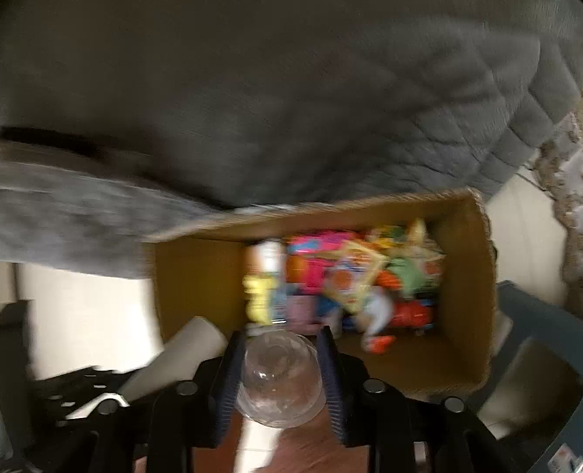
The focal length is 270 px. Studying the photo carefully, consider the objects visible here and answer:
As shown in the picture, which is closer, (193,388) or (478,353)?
(193,388)

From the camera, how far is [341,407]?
0.066m

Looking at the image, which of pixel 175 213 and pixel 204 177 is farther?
pixel 175 213

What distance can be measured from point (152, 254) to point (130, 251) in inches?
2.75

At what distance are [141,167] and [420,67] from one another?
7.75 inches

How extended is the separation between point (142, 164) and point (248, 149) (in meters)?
0.081

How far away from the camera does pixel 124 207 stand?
0.725 ft

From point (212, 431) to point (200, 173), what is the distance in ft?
0.656

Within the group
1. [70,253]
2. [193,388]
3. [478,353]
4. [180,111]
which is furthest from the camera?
[70,253]

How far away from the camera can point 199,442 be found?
5.5 cm

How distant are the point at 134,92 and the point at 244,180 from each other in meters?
0.150

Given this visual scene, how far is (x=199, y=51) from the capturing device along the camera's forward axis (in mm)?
97

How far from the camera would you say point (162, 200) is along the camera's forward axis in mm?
232

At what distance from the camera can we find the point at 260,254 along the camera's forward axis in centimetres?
50.8

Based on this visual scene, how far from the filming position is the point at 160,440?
43 millimetres

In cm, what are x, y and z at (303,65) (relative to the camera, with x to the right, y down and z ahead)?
(0.7, -8.9, 11.9)

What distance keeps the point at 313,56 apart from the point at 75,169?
0.506 ft

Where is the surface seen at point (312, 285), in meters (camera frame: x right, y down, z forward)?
(0.036, 0.082, 0.447)

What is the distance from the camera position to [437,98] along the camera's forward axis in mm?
146

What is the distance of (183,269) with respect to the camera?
0.358 meters

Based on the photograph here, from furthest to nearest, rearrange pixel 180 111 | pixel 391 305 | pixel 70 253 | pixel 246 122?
1. pixel 391 305
2. pixel 70 253
3. pixel 246 122
4. pixel 180 111

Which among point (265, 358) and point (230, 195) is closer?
point (265, 358)

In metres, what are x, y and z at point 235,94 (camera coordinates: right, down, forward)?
(-0.030, -0.080, 0.133)
